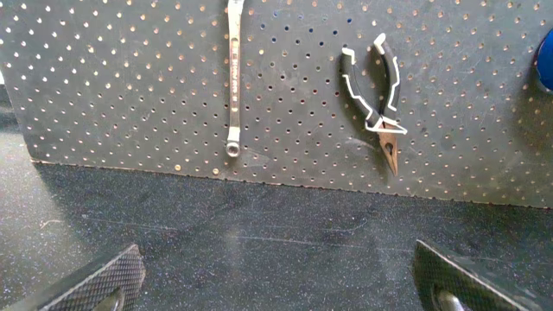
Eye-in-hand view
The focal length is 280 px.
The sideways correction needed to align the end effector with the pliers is 112 mm right.
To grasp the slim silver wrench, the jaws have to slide left.
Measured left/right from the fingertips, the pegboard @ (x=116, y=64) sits 196 mm left.
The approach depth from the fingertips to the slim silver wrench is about 246 mm.
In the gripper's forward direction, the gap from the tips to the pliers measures 240 mm.
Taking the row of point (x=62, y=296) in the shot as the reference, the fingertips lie above it.
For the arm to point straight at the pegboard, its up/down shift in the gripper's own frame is 25 mm up.
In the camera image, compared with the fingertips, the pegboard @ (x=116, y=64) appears higher.
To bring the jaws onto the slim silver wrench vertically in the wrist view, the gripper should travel 67 mm up.
